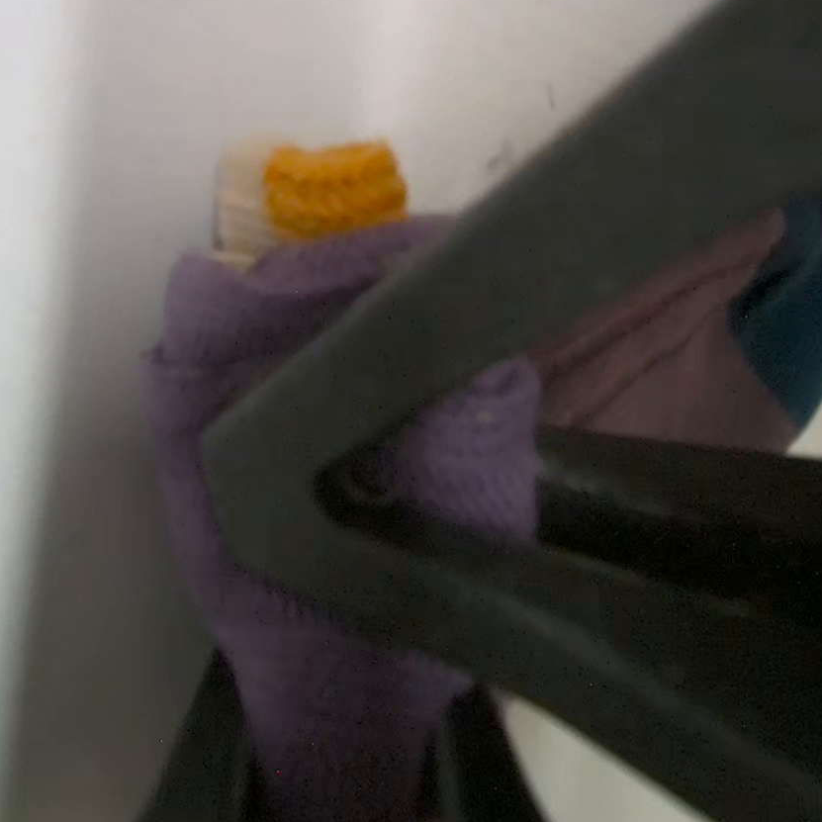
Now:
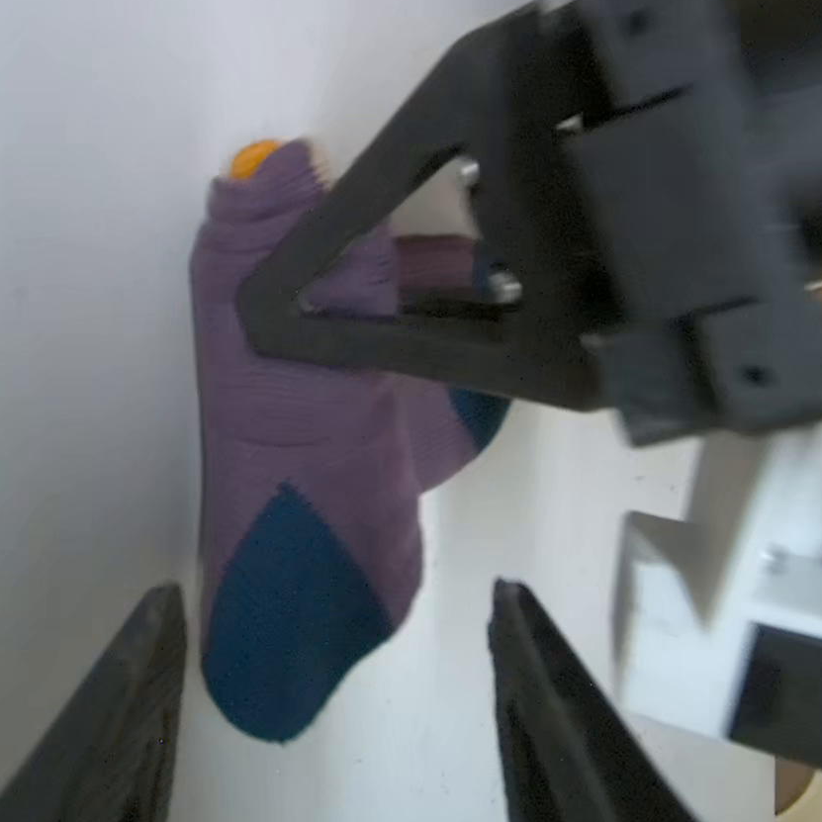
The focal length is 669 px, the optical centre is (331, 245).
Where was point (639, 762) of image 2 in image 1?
on the gripper
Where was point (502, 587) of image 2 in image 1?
moved
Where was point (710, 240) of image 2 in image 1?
moved
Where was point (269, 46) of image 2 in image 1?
[473, 116]
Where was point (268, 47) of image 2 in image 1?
[471, 118]
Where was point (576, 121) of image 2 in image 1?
moved
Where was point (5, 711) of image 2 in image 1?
out of view
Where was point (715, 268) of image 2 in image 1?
moved
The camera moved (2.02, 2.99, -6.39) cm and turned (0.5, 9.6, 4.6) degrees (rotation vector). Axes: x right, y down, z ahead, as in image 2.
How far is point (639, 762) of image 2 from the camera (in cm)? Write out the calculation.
Same point in image 1: it moves with the camera, so can't triangulate
Depth by eye ~ 6.5 cm
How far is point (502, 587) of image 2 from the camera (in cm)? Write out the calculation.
Same point in image 1: it moved, so can't triangulate
Depth by eye ~ 9.5 cm
